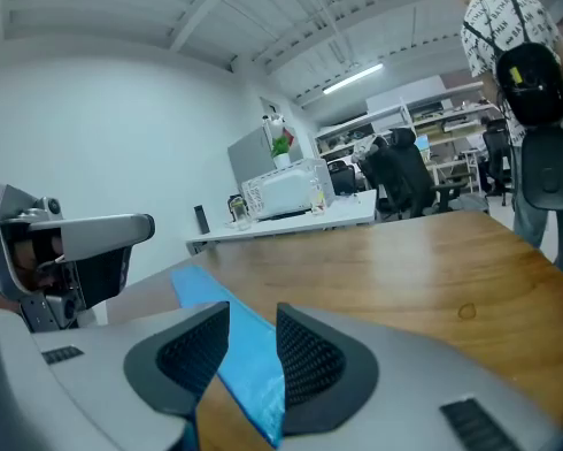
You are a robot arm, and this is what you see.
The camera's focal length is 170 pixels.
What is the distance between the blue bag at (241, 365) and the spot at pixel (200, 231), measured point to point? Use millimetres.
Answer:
1253 millimetres
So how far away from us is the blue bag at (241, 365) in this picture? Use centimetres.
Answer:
16.3 centimetres
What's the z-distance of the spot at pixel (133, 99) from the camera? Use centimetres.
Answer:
82.6 centimetres
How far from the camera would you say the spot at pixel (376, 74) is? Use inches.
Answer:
100.3 inches
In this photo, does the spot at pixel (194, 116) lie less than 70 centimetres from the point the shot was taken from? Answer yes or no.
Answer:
no
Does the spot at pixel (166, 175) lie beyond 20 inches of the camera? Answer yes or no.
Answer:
yes
